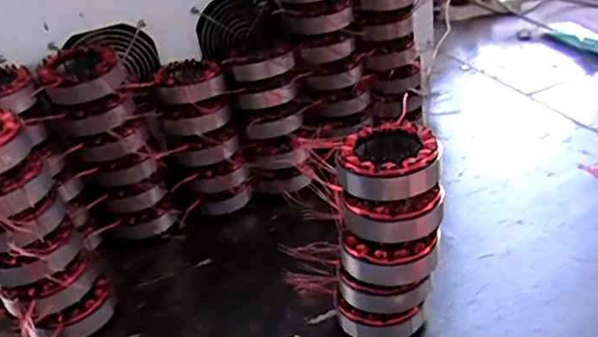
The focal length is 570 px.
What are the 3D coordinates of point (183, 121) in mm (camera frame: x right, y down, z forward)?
(-135, -55, 677)

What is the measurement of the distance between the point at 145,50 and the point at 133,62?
0.021 metres

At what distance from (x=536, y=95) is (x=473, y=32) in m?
0.331

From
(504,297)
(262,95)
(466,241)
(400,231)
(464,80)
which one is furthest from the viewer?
(464,80)

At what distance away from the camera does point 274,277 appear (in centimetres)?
62.1

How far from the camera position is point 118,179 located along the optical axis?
0.679 metres

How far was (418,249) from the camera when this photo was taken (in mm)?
468

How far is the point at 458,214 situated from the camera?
26.71 inches

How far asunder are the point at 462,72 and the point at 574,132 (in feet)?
0.841

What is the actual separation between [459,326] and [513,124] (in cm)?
37.8

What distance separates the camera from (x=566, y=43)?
1000mm

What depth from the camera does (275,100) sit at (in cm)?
71.5

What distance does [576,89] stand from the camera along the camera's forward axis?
843mm

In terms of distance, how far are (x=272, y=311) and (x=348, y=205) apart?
0.176 m

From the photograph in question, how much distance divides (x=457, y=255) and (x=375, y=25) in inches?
12.36

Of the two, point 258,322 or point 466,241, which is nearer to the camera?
point 258,322

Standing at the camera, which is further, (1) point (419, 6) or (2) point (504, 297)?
(1) point (419, 6)

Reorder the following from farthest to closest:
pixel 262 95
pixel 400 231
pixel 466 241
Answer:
pixel 262 95
pixel 466 241
pixel 400 231

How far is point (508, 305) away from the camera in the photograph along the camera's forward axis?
0.538 metres

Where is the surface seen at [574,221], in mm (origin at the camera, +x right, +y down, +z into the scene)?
(305, 59, 610)

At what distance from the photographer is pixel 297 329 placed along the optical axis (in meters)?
0.559

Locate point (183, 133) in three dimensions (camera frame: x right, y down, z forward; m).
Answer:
(-0.136, -0.041, 0.679)

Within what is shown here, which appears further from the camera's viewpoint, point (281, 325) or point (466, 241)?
point (466, 241)
